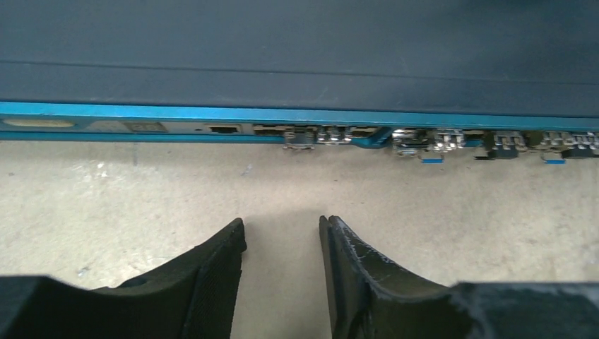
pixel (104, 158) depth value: 15.2 centimeters
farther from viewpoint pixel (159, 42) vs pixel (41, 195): pixel (41, 195)
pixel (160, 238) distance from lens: 14.8 centimeters
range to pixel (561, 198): 17.4 centimeters
